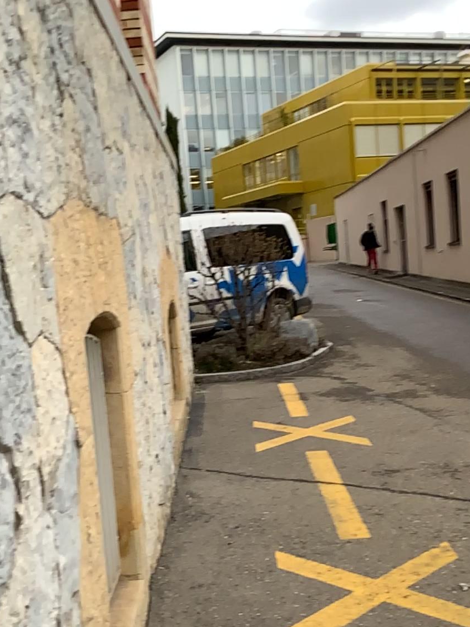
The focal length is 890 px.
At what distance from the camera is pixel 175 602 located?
3499 mm

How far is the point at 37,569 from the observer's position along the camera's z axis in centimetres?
183

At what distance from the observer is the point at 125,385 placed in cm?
328

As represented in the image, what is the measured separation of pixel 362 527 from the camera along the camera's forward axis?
4.28 m

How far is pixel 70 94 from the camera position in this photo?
2.65 m

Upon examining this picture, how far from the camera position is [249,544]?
4161 millimetres

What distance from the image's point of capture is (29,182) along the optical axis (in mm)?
1861

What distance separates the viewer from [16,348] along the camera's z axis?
1.66 meters

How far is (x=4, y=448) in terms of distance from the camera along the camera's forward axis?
1512 millimetres
